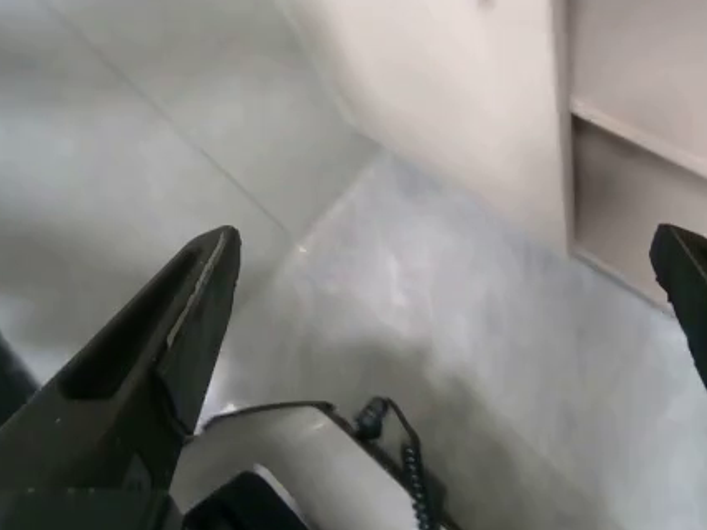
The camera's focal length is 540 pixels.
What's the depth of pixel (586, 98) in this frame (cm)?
46.4 cm
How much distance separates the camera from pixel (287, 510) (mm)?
618 mm
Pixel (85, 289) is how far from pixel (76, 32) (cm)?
32.9 cm
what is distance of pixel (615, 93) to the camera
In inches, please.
17.9 in
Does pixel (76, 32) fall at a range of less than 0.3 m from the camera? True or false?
False
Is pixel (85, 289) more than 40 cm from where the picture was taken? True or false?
True
